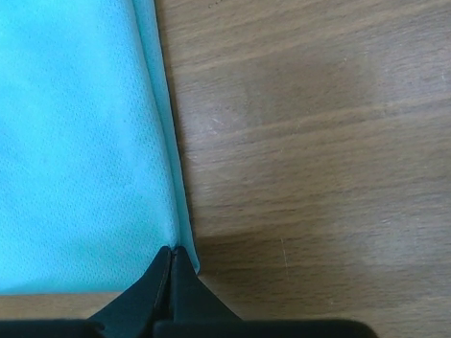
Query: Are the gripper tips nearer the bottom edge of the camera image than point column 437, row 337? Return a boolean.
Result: False
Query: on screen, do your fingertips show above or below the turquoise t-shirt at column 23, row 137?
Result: Below
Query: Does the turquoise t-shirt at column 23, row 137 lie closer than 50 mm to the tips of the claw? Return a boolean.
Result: False
